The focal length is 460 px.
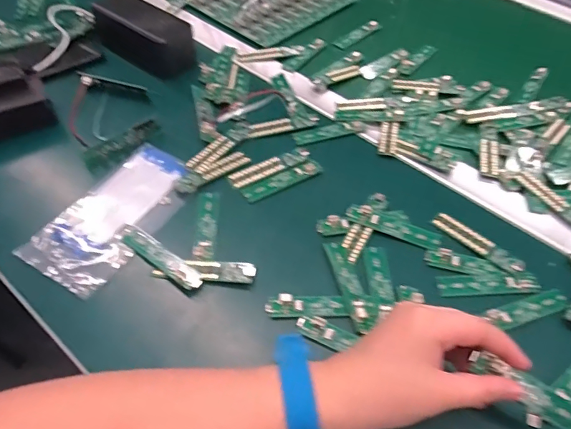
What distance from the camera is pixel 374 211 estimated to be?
1.372ft

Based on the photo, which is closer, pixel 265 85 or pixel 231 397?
pixel 231 397

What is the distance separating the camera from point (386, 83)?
21.86 inches

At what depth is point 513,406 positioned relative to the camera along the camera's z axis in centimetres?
32.4

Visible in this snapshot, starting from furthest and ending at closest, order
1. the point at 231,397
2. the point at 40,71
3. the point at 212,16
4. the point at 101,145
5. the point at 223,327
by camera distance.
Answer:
the point at 212,16 > the point at 40,71 > the point at 101,145 > the point at 223,327 > the point at 231,397

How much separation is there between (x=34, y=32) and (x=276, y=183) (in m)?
0.376

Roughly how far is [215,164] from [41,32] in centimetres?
31.1

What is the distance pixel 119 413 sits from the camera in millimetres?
253

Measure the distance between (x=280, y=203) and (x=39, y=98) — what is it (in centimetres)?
26.9

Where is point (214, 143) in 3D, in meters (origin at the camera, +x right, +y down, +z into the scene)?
(-0.072, -0.073, 0.468)

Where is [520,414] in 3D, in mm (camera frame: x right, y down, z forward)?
(165, 140, 322)

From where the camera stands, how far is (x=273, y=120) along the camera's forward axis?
19.54 inches

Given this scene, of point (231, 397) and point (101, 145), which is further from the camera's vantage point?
point (101, 145)

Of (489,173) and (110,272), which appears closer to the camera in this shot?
(110,272)

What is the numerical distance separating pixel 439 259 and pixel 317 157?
0.154 meters

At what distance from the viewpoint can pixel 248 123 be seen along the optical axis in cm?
49.1

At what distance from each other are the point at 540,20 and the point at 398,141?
0.403 meters

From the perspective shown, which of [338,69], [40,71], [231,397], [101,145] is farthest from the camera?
[338,69]

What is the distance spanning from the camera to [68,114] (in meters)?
0.482

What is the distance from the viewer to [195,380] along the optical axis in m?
0.281

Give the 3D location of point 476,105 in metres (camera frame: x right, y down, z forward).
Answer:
(0.221, -0.126, 0.530)

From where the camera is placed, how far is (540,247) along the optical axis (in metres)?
0.420

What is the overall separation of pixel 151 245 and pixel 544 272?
0.339 metres
